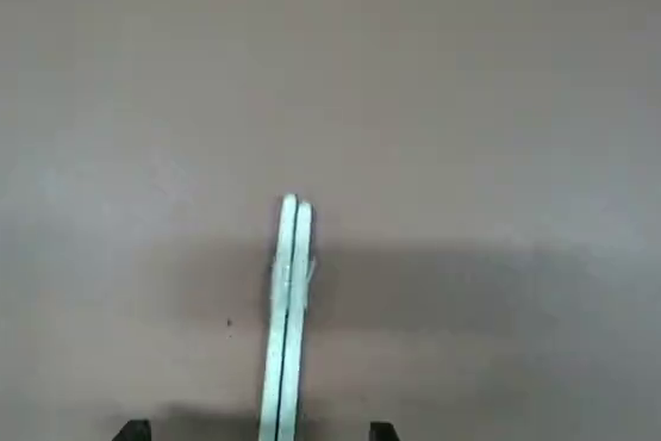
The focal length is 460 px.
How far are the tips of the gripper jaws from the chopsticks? 3.1 cm
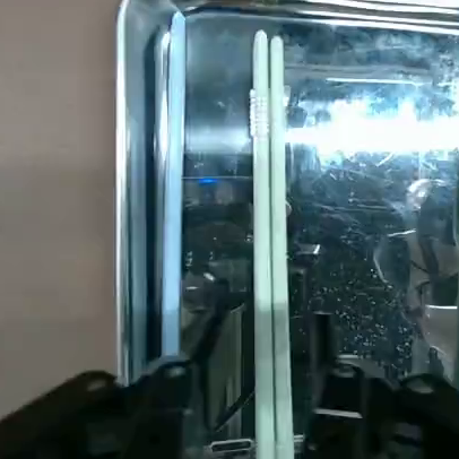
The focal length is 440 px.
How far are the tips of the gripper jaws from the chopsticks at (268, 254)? 3.2 cm
